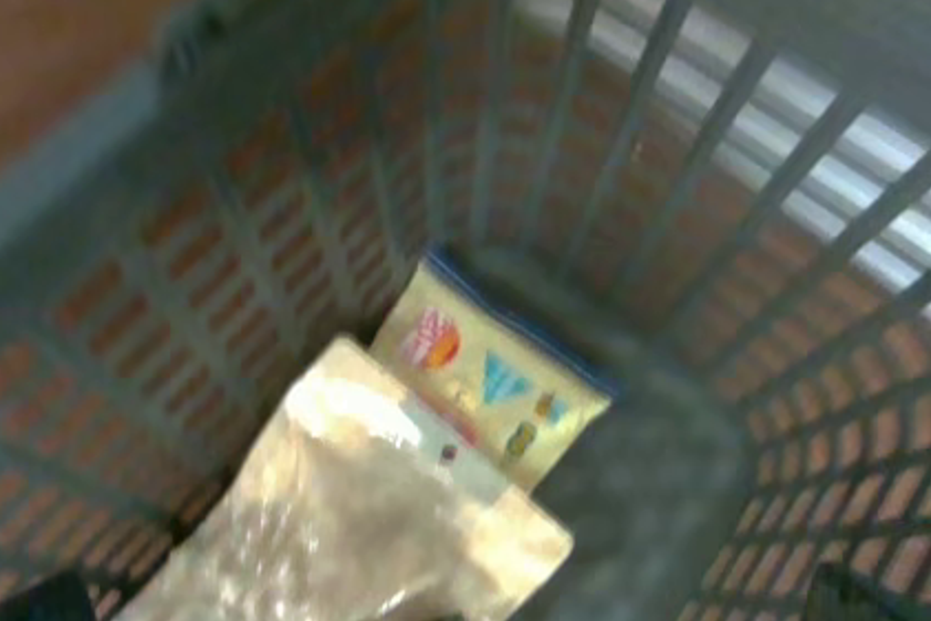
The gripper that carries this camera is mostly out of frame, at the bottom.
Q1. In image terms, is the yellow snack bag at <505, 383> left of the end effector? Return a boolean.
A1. false

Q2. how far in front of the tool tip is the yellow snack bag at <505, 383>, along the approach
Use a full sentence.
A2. Looking down the gripper's axis, the fingertips are behind the yellow snack bag at <505, 383> by 28.2cm.

